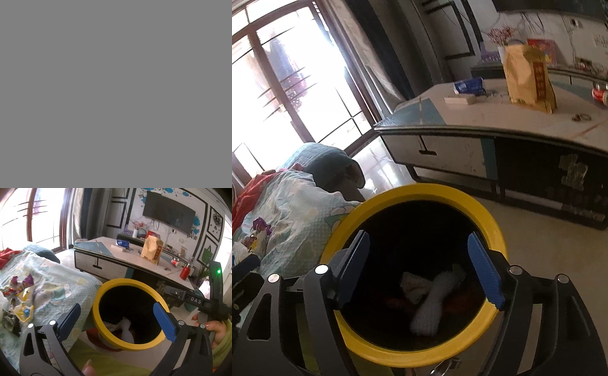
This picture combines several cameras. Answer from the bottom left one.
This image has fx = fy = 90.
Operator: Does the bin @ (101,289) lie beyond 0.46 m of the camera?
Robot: No
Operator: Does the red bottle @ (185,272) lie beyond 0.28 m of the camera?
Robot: Yes
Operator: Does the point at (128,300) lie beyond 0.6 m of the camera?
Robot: No
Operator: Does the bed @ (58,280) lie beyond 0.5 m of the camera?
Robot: No
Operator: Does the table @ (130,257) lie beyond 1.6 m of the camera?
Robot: No
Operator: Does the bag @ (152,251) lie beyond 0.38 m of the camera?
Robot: Yes
